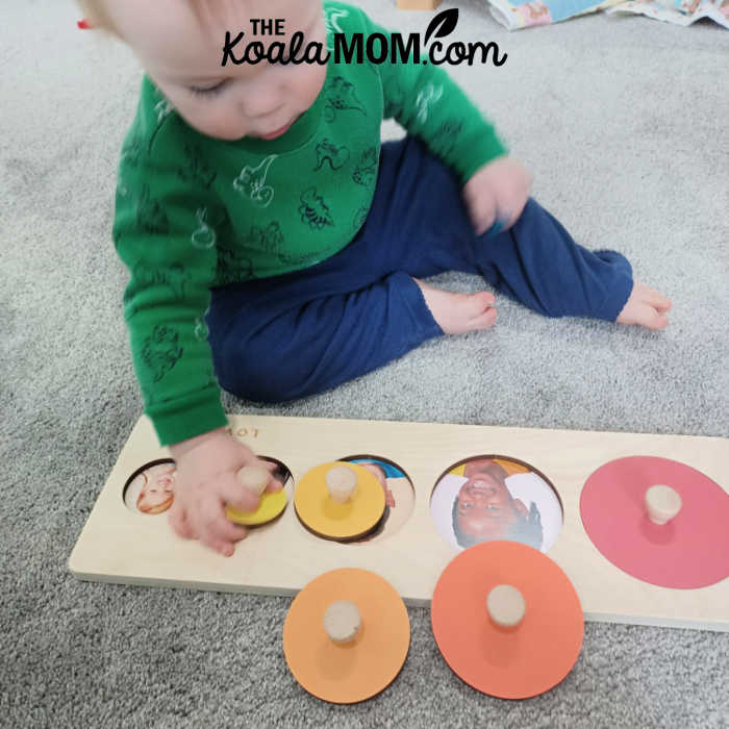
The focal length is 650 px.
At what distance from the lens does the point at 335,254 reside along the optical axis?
68cm

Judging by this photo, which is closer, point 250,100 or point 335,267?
point 250,100

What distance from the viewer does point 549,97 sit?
112 cm

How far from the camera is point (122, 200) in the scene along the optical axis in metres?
0.53

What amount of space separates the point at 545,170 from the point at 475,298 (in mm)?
348

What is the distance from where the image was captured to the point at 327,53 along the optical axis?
55 centimetres

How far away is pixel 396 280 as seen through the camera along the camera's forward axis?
0.70 meters

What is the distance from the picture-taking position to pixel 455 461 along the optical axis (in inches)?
22.8

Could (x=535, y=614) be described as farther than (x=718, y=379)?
No

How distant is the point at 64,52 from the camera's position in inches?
55.4

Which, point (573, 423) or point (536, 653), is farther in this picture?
point (573, 423)

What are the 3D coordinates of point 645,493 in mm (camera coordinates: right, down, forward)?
(231, 106, 537)

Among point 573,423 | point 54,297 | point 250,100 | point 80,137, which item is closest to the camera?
point 250,100

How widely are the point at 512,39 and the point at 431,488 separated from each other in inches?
42.7

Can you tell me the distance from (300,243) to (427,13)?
105cm

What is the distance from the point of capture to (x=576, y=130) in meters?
1.03

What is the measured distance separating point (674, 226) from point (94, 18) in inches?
28.1

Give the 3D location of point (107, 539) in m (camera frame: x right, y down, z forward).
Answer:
(-0.22, 0.15, 0.55)

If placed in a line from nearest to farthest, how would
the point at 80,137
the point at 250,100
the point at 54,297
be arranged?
1. the point at 250,100
2. the point at 54,297
3. the point at 80,137

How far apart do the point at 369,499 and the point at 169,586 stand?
0.18 metres

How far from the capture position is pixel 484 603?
18.9 inches

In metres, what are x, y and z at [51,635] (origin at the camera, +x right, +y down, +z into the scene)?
(-0.25, 0.22, 0.52)

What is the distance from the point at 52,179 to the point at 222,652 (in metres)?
0.82
